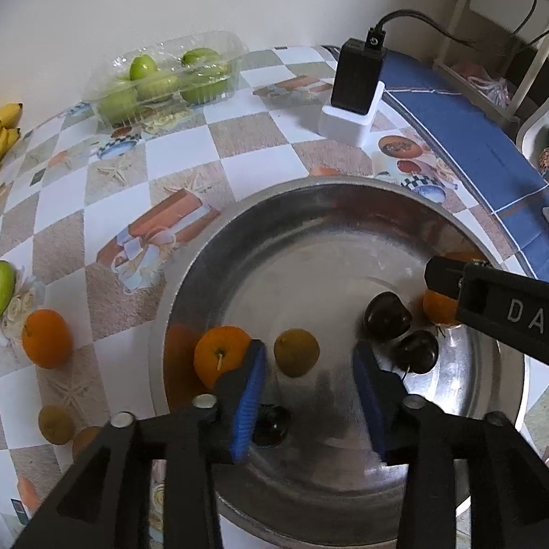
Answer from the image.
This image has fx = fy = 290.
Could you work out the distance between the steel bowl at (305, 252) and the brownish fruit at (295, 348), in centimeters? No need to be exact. Around 7 cm
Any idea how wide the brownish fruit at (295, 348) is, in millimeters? Around 25 mm
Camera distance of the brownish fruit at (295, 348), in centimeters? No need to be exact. Around 15 cm
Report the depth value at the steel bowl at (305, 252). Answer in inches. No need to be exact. Around 8 in
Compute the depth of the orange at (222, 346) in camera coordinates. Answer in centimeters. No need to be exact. Around 13 cm
